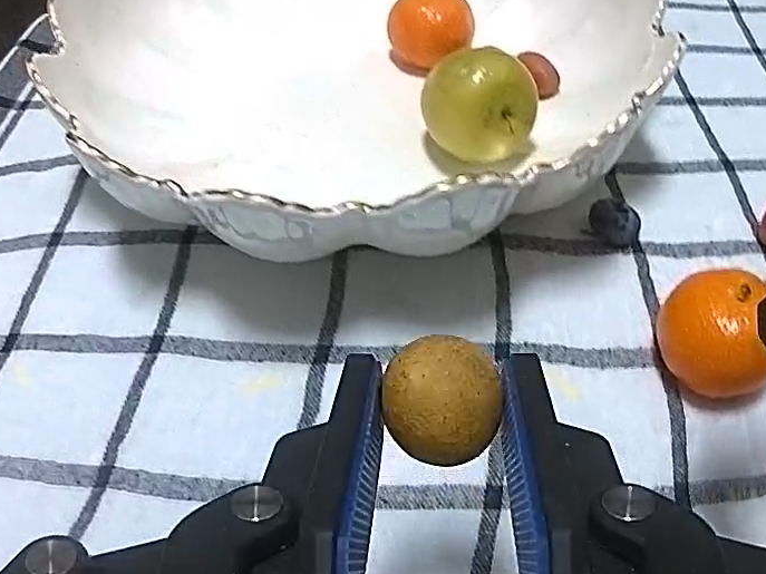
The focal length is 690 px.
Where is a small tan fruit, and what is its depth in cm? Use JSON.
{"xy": [438, 390], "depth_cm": 10.6}
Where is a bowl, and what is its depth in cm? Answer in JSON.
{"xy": [222, 84], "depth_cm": 33.0}
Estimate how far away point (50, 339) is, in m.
0.22
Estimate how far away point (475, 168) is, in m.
0.29
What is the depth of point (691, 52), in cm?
38.2
